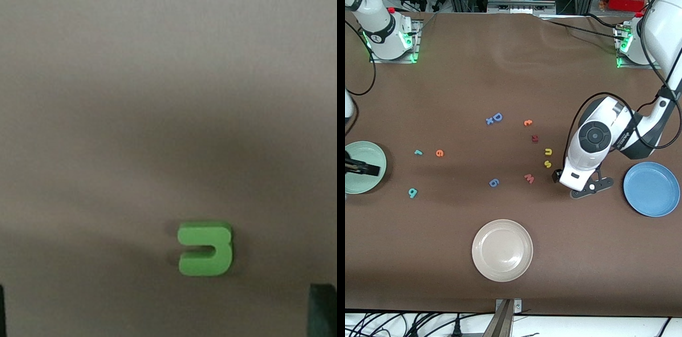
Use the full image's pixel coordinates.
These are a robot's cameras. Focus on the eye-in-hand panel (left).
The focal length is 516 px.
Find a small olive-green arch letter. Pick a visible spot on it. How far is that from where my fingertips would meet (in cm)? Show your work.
Where the fingertips would meet: pixel (157, 295), depth ~ 16.4 cm
Small olive-green arch letter: pixel (206, 251), depth ~ 23.7 cm
Ahead = object depth - fingertip depth = 23.7 - 16.4 = 7.3 cm
Right of the fingertips ~ 1.8 cm
Down from the fingertips ~ 0.7 cm
Distance = sqrt(ahead**2 + right**2 + down**2) = sqrt(7.3**2 + 1.8**2 + 0.7**2) = 7.6 cm
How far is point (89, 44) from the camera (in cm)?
22.6
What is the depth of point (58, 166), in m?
0.235
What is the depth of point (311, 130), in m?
0.226
